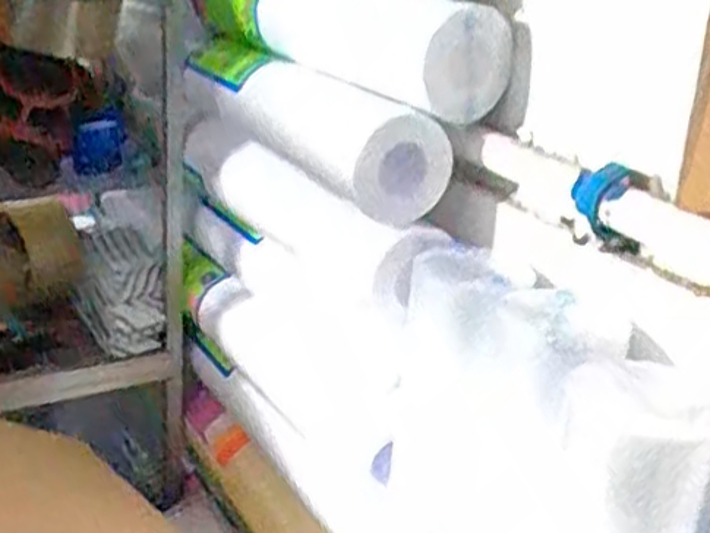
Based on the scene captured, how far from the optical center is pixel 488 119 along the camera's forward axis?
1.614ft

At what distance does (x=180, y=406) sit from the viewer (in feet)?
2.605

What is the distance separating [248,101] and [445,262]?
0.613 ft

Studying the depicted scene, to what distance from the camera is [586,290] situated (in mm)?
444

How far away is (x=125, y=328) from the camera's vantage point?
756mm

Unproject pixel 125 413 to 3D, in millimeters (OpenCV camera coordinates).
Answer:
(-195, 125, 779)

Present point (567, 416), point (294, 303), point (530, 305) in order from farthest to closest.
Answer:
1. point (294, 303)
2. point (530, 305)
3. point (567, 416)

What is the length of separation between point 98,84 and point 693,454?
601mm

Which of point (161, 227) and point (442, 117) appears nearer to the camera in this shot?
point (442, 117)

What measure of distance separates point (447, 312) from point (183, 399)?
386mm

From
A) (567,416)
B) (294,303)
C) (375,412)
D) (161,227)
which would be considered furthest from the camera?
(161,227)

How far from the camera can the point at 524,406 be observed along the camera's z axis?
41.5 cm

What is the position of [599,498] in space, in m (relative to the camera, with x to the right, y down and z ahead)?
(0.098, 0.093, 0.371)

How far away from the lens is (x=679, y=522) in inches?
13.79

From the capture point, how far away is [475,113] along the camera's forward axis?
48.6cm

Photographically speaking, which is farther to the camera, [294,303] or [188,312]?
[188,312]

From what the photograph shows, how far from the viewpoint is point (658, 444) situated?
0.344 m

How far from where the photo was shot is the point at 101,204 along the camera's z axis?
2.839ft

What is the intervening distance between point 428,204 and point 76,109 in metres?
0.410

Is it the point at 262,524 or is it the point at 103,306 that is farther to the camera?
the point at 103,306

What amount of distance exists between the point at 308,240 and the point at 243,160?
8.4cm

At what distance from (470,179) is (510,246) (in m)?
0.042

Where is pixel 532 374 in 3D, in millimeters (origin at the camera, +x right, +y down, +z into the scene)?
(78, 47, 408)
